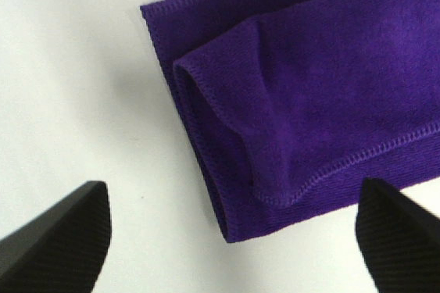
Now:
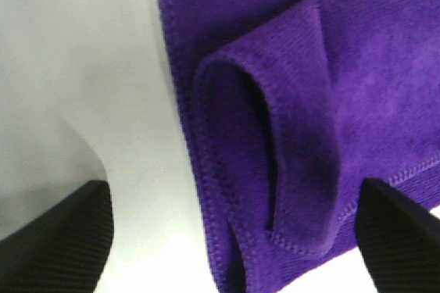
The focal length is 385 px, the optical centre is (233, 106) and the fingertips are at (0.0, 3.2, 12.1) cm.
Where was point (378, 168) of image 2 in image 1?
[348, 142]
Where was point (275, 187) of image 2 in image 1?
[247, 153]
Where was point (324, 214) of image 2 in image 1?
[274, 169]
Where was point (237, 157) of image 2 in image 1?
[218, 131]
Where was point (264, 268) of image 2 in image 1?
[243, 210]
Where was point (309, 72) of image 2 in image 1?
[234, 67]
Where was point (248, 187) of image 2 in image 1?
[232, 153]
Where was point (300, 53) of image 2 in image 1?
[228, 54]
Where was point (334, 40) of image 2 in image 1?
[270, 43]
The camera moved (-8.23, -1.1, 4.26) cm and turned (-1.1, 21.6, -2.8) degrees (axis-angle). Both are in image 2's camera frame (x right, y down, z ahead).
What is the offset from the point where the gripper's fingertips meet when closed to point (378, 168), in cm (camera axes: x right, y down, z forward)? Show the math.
Match in image 1: (348, 142)
Lens distortion: small
Corrected for the turn = (348, 142) rotated by (1.1, -21.6, 2.8) degrees = (198, 135)
Shift in x = 198 - 378 = -180 px
Pixels from centre = 198 - 233 = -35 px
Depth = (focal length · move right - pixels from centre · move ahead) / shift = (385 · (-8.23) - (-35) · 4.26) / (-180) = (-3168.55 - (-149.1)) / (-180) = -3019.45 / (-180) = 16.8 cm
Right of the camera = (x - centre x) · depth / focal length = (378 - 233) · 16.8 / 385 = 6.3 cm
Down from the camera = (y - centre y) · depth / focal length = (168 - 106) · 16.8 / 385 = 2.7 cm
Offset = (right, down, depth) - fingertips = (6.3, 2.7, 16.8) - (0.0, 3.2, 12.1) = (6.3, -0.5, 4.7) cm
Would closing now pinch that exact spot? no
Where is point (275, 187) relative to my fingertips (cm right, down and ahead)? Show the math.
Match in image 1: (247, 153)
Lens distortion: small
Corrected for the turn = (247, 153) rotated by (1.1, -21.6, 2.8) degrees = (94, 145)
Shift in x = 94 - 275 = -181 px
Pixels from centre = 94 - 233 = -139 px
Depth = (focal length · move right - pixels from centre · move ahead) / shift = (385 · (-8.23) - (-139) · 4.26) / (-181) = (-3168.55 - (-592.14)) / (-181) = -2576.41 / (-181) = 14.2 cm
Right of the camera = (x - centre x) · depth / focal length = (275 - 233) · 14.2 / 385 = 1.5 cm
Down from the camera = (y - centre y) · depth / focal length = (187 - 106) · 14.2 / 385 = 3.0 cm
Offset = (right, down, depth) - fingertips = (1.5, 3.0, 14.2) - (0.0, 3.2, 12.1) = (1.5, -0.2, 2.1) cm
Would closing now pinch that exact spot? no
